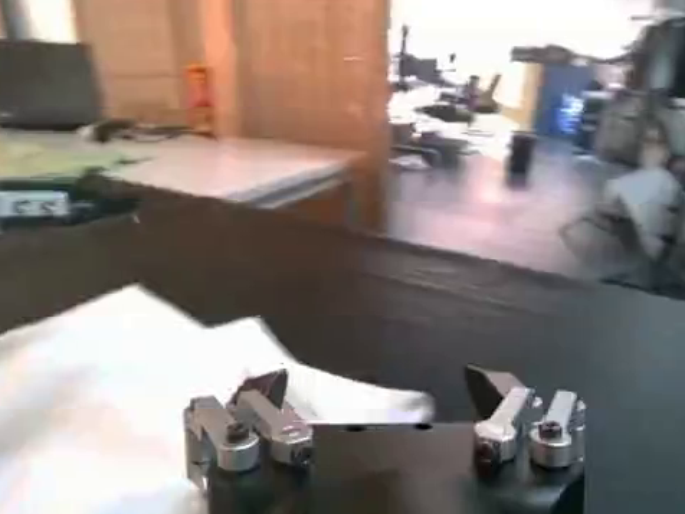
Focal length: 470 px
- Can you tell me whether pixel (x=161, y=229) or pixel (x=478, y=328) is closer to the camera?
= pixel (x=478, y=328)
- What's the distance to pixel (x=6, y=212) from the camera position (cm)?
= 17.5
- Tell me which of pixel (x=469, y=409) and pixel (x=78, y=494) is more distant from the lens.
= pixel (x=469, y=409)
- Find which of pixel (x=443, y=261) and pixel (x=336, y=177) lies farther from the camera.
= pixel (x=336, y=177)
